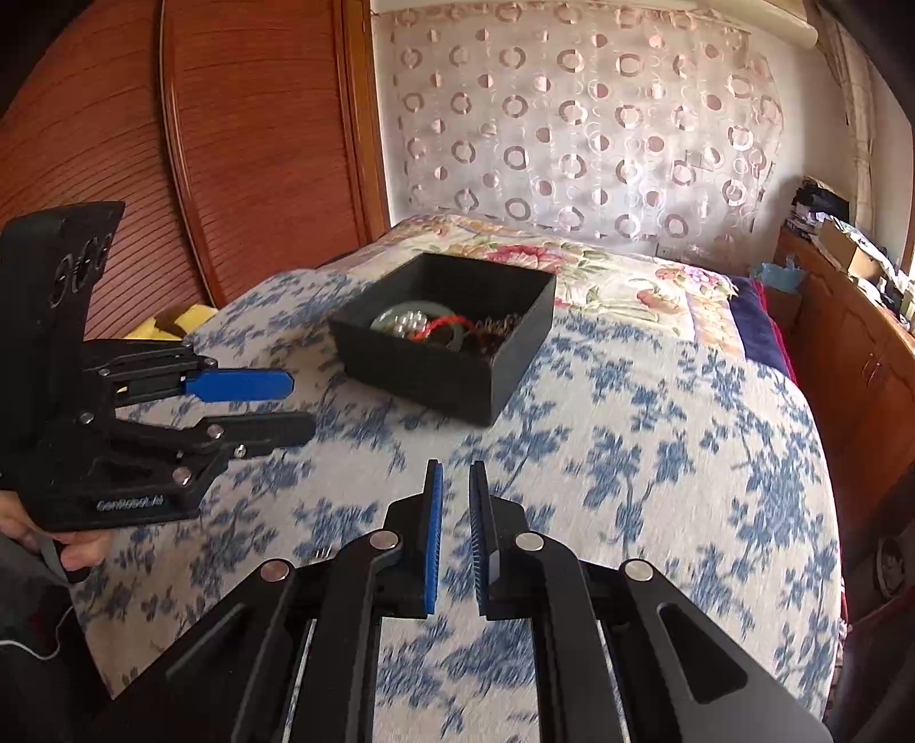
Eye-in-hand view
The real-world width of the black box is close to 5.5 inches.
From where the picture was taken, the black box is about 8.1 inches away.
